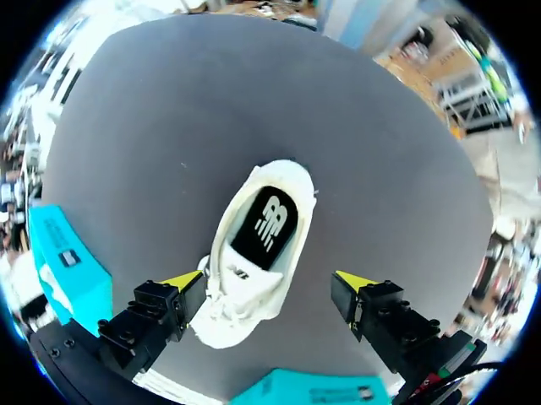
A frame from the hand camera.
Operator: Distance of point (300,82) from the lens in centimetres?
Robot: 22.6 cm.
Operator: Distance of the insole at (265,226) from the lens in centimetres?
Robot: 20.4 cm.
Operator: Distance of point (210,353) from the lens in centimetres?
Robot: 26.3 cm.
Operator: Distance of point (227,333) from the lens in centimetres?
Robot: 17.7 cm.
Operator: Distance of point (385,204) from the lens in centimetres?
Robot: 23.8 cm.
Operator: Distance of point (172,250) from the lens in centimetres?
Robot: 24.8 cm.
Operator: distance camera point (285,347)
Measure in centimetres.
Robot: 25.8 cm.
